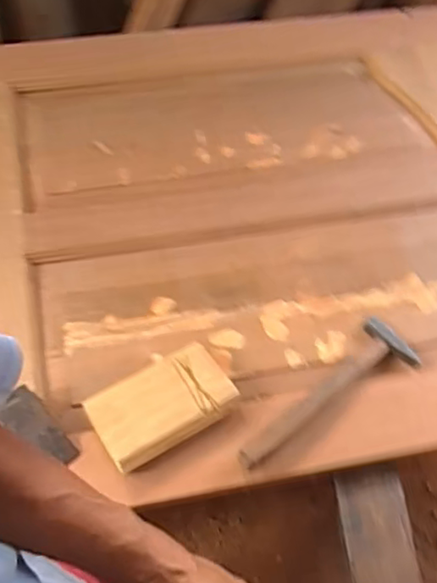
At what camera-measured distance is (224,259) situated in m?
0.92

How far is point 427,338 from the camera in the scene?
0.88m

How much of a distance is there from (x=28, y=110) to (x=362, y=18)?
0.64 metres

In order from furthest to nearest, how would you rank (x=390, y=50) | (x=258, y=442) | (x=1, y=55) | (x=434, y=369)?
(x=390, y=50)
(x=1, y=55)
(x=434, y=369)
(x=258, y=442)

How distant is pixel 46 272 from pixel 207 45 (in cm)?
53.9

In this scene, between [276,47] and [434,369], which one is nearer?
[434,369]

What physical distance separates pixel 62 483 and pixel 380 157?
76.6cm

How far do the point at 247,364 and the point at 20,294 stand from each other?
12.96 inches

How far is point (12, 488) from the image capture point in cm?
45.7

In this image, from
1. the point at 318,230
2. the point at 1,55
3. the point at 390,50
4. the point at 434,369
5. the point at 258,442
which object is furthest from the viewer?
the point at 390,50

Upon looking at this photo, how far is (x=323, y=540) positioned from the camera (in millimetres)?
1380

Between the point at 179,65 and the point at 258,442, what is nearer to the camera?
the point at 258,442

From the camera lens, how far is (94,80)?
1.06m

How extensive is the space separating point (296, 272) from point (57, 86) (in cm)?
50.4

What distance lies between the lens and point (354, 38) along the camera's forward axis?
1155 mm

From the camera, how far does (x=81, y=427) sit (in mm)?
781

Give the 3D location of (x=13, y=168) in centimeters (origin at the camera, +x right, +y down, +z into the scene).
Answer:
(-31.4, -18.8, 96.9)

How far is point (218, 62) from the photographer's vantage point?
112.7cm

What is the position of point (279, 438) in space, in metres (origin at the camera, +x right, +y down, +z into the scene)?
(0.072, 0.174, 0.734)

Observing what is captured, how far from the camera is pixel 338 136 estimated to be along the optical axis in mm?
1041

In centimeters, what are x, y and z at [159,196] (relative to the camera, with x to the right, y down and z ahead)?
(-9.1, -14.6, 97.4)

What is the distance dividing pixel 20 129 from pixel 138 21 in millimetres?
375

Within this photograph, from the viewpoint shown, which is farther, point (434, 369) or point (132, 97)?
point (132, 97)
